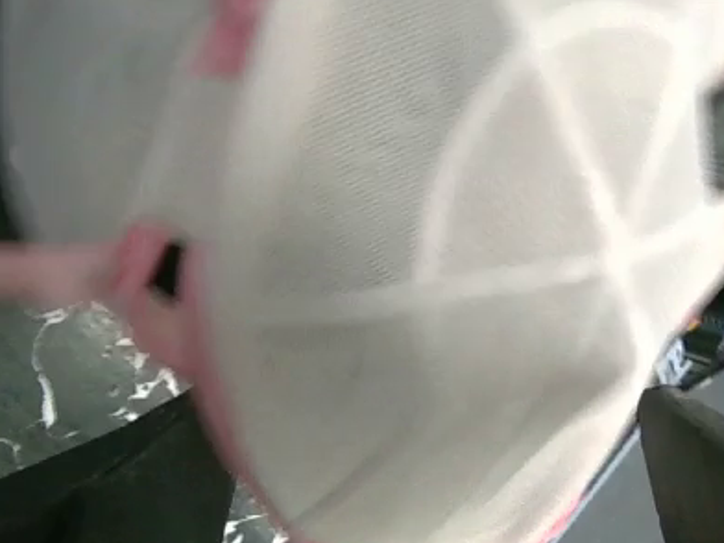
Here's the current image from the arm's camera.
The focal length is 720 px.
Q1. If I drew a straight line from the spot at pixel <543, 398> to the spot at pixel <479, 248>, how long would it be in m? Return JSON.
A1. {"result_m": 0.034}

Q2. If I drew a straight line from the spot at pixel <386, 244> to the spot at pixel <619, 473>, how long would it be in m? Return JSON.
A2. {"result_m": 0.443}

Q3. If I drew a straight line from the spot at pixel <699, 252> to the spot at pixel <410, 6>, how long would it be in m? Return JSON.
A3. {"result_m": 0.093}

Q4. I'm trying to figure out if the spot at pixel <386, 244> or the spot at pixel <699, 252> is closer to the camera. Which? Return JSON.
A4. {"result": "spot at pixel <386, 244>"}

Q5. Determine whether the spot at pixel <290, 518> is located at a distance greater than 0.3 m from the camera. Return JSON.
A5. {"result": false}

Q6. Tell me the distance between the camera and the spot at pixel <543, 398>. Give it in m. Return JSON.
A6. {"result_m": 0.133}

